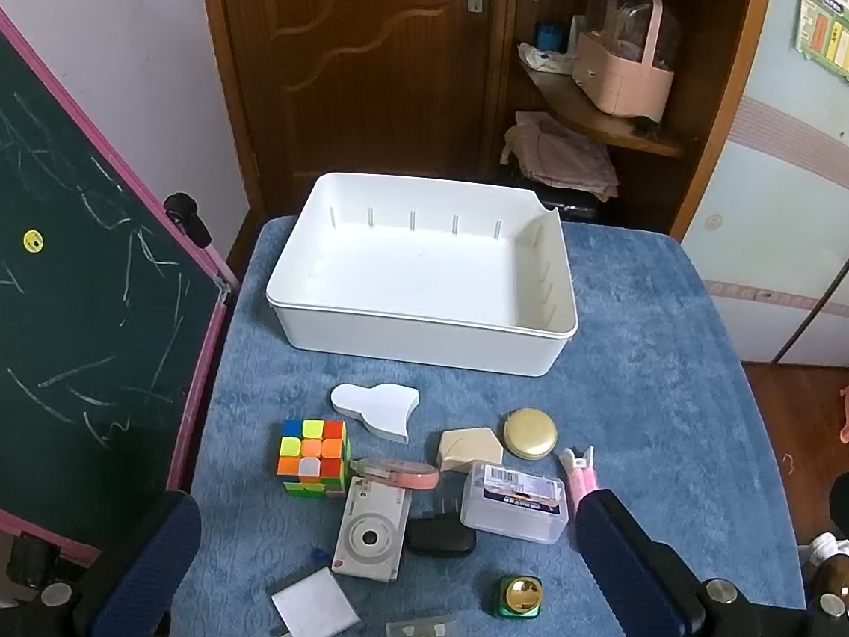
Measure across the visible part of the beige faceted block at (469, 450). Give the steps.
True span: about 6.3 cm
Endpoints: (437, 453), (503, 447)
Span in pixels = sqrt((503 - 437)^2 + (453 - 447)^2) = 66 px
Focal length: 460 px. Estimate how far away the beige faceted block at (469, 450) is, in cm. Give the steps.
Distance from the camera = focal length * true span / span in pixels = 460 * 6.3 / 66 = 43.9 cm
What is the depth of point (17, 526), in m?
0.337
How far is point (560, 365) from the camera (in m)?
0.492
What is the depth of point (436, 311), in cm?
54.0
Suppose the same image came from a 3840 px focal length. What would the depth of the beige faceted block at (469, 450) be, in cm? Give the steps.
Distance from the camera = focal length * true span / span in pixels = 3840 * 6.3 / 66 = 366.5 cm
